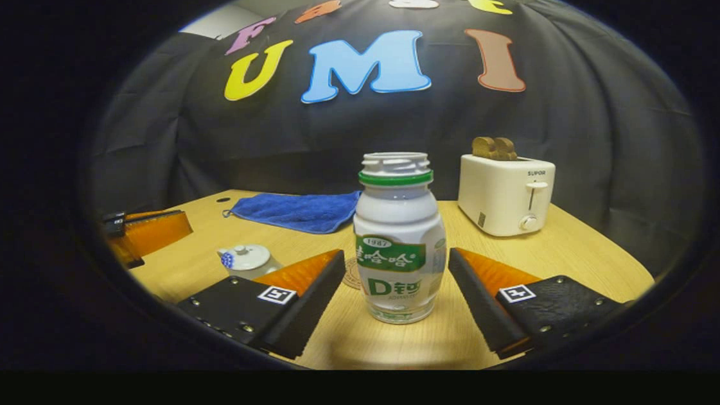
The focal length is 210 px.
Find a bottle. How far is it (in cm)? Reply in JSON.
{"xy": [396, 221], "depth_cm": 11.4}
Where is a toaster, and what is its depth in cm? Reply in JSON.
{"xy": [504, 194], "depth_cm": 26.5}
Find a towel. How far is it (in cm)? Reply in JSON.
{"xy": [310, 213], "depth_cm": 41.9}
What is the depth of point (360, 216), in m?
0.127
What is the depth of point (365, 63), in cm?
47.2
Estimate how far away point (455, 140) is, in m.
0.479
